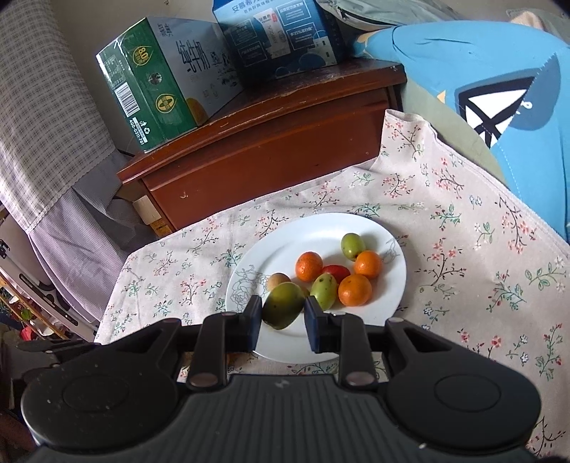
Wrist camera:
Operator: depth of the green fruit at [283, 305]
(Unit: millimeters) Format: JSON
Robot: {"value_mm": 138}
Operator: Where along the depth axis is the point at [352, 258], counting from the camera (millimeters)? Format: JSON
Robot: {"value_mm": 284}
Operator: Work out how far the point at [209, 327] is from the camera's viewpoint. (Unit: millimeters) Format: JSON
Robot: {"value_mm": 85}
Operator: Estimate the camera's range to the point at [402, 254]. (Unit: millimeters) Format: JSON
Robot: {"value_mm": 261}
Operator: What's the camera's distance to the point at [107, 233] (millimeters)? Format: JSON
Robot: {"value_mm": 568}
